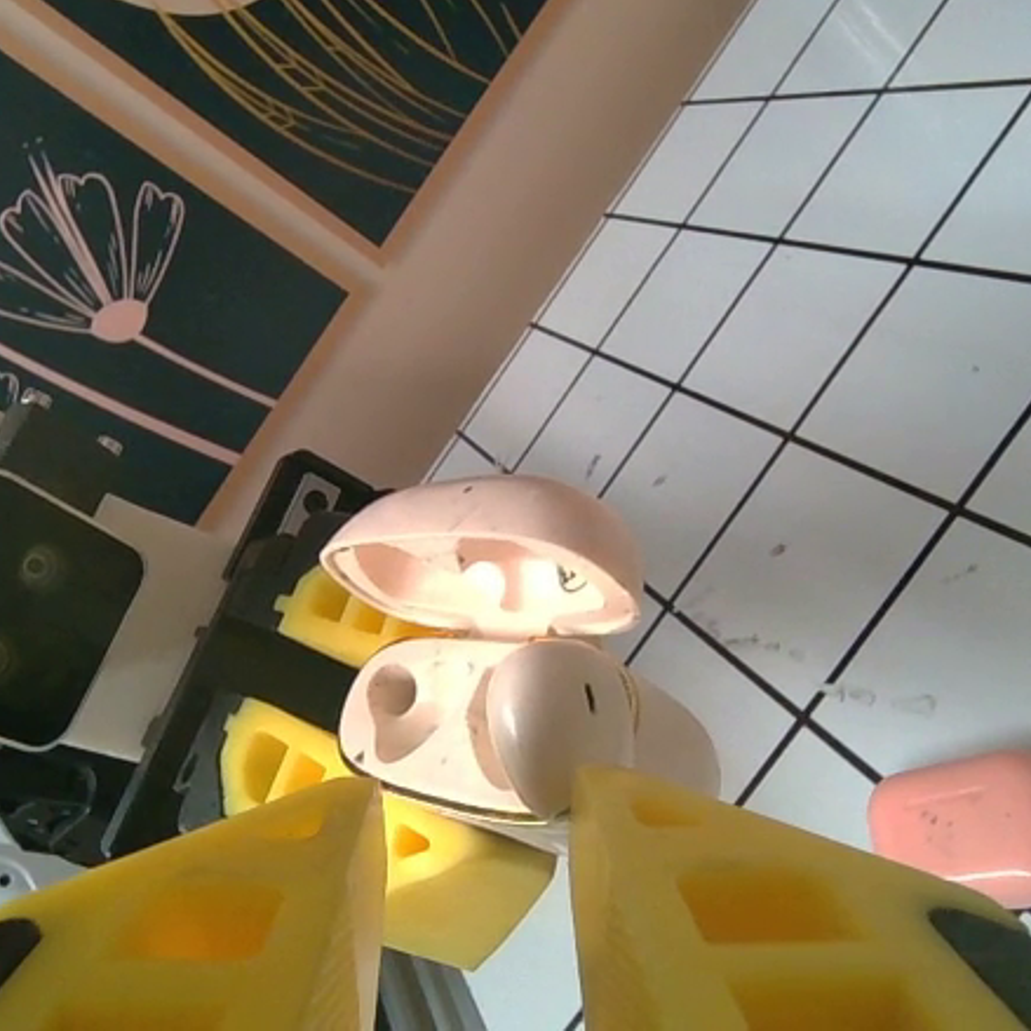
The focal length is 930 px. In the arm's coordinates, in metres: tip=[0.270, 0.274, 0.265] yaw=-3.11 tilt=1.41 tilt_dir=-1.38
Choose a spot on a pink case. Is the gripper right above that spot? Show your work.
Pink case: pixel (975, 825)
Where the gripper would land: right of the image
Error right in the image ≈ -0.023 m
Error up in the image ≈ 0.097 m
Image right, in the arm's axes = (cos(yaw), sin(yaw)) = (cos(-3.11), sin(-3.11)) = (-1.000, -0.032)
Image up, in the arm's axes = (-sin(yaw), cos(yaw)) = (0.032, -1.000)
Move = error right × image right + error up × image up = -0.023 × (-1.000, -0.032) + 0.097 × (0.032, -1.000) = (0.026, -0.096) m
Target = tip + move = (0.270, 0.274) + (0.026, -0.096) = (0.296, 0.178) m
Distance to move = √(0.026² + (-0.096)²) = 0.099 m
Lined up (within 0.02 m)? 0.099 ≥ 0.02, so no
